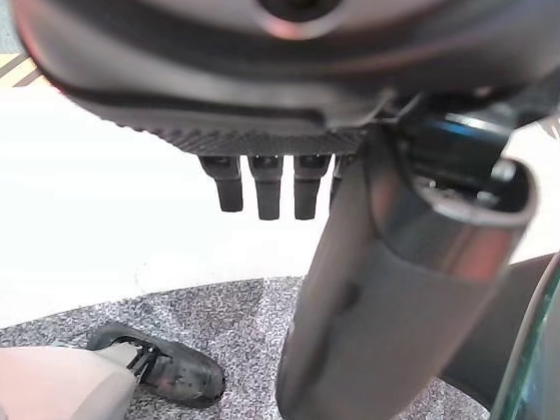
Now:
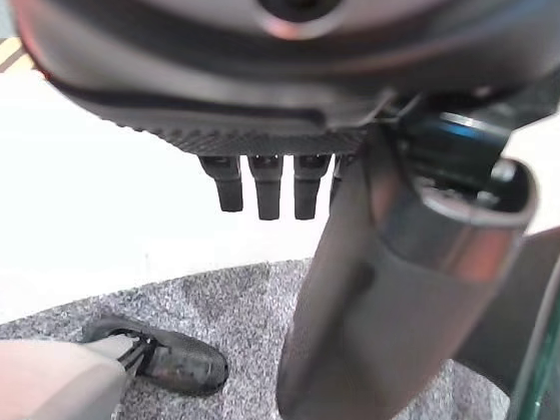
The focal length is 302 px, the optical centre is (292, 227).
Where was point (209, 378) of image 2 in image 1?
[207, 390]
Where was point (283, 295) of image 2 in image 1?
[281, 310]
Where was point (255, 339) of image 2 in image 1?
[253, 353]
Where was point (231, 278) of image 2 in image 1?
[233, 291]
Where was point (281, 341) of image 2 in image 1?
[278, 355]
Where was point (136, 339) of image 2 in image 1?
[139, 347]
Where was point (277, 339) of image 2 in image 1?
[275, 354]
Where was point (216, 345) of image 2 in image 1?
[215, 357]
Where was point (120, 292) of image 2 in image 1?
[125, 300]
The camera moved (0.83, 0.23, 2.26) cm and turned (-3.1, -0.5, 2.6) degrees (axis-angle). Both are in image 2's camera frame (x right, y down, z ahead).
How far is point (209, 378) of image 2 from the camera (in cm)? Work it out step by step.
Match in image 1: (207, 390)
Lens distortion: small
Corrected for the turn = (207, 390) rotated by (3.1, 0.5, -2.6) degrees = (219, 373)
Shift in x = 219 - 209 = 10 px
Pixels from centre = 219 - 292 = -73 px
Depth = (focal length × move right - pixels from centre × move ahead) / shift = (302 × 0.83 - (-73) × 2.26) / 10 = (250.66 - (-164.98)) / 10 = 415.64 / 10 = 41.6 cm
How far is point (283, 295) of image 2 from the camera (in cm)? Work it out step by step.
Match in image 1: (281, 310)
Lens distortion: small
Corrected for the turn = (281, 310) rotated by (3.1, 0.5, -2.6) degrees = (287, 293)
Shift in x = 287 - 283 = 4 px, too small to triangulate
Depth by eye ≈ 49.2 cm
